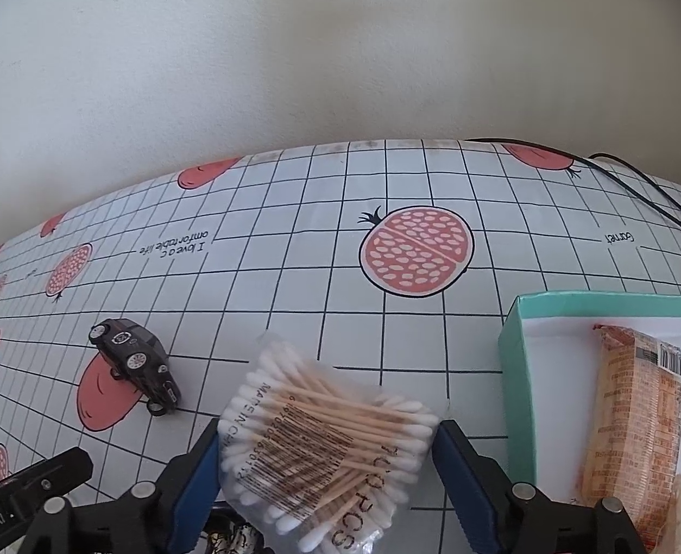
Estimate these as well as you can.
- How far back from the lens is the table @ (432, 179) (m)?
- 0.22 m
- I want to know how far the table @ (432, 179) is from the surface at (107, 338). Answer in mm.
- 220 mm
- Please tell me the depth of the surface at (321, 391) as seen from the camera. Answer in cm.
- 11 cm
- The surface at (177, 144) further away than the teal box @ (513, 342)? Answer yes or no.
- Yes
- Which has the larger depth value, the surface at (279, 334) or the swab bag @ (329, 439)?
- The surface at (279, 334)
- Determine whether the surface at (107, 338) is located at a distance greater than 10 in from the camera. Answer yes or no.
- No
